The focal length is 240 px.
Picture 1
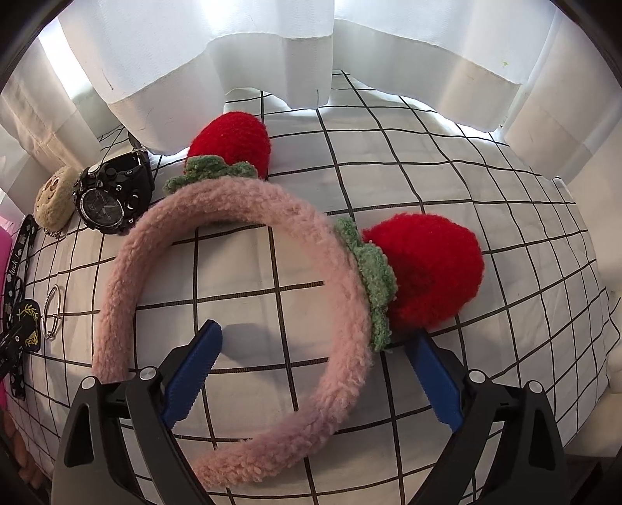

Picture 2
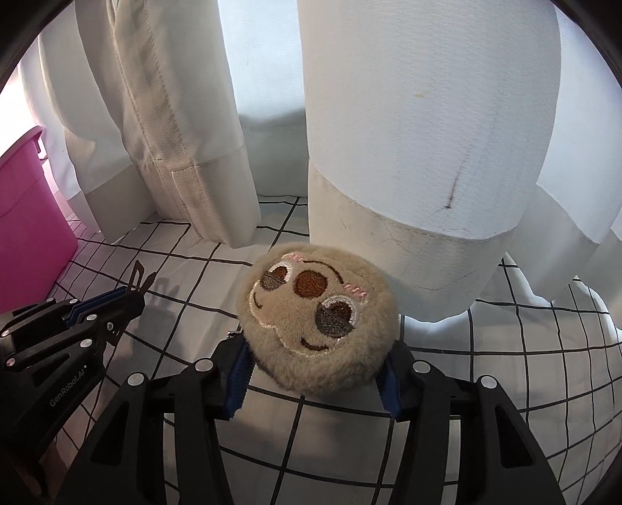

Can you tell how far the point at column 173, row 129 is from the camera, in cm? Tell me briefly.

Somewhere near 10.1 cm.

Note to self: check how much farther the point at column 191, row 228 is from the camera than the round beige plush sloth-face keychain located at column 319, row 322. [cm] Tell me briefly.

Around 11.3 cm deeper.

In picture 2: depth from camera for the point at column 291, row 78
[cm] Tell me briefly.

13.4 cm from the camera.

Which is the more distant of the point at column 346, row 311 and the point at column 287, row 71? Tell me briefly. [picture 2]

It's the point at column 287, row 71.

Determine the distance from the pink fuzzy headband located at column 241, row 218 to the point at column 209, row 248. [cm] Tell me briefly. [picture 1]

Close to 2.8 cm.

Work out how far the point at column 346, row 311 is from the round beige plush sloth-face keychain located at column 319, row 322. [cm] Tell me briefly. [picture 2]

Around 1.1 cm.

